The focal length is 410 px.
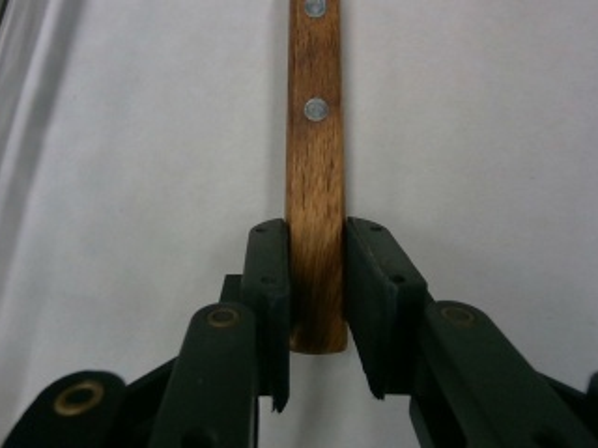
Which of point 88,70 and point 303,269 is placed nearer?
point 303,269

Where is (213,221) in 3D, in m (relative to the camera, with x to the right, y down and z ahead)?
(-0.024, -0.001, 0.115)

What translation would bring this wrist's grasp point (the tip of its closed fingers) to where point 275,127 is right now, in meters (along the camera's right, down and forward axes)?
(-0.011, -0.035, 0.001)

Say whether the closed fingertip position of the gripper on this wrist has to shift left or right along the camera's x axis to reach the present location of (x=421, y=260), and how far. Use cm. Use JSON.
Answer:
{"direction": "right", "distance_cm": 2.8}

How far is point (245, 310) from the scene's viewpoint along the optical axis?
0.217 ft

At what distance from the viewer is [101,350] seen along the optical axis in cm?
11.4

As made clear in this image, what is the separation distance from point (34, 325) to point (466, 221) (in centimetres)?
12.7

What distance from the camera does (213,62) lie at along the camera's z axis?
0.117 meters

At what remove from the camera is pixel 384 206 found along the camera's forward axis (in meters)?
0.112

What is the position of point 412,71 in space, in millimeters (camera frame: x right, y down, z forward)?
(31, -42, 114)

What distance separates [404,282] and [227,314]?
0.098 feet

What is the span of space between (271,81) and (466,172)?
6.0cm

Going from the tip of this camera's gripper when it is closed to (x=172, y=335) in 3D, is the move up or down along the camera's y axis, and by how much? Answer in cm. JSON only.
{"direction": "down", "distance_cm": 2.4}

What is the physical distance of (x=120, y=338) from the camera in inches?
4.50

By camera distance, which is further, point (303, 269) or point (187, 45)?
point (187, 45)

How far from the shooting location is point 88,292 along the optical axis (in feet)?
0.379

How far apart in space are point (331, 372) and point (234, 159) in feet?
0.214

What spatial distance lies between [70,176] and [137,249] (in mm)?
30

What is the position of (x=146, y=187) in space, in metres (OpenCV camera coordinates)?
(-0.044, -0.011, 0.116)

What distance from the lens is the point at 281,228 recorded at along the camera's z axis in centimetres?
9.4

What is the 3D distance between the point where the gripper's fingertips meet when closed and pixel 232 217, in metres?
0.025

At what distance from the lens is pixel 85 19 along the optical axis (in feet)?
0.394

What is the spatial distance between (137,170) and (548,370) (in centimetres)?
12.5

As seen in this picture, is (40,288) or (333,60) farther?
(40,288)

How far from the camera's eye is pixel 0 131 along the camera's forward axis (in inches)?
4.69
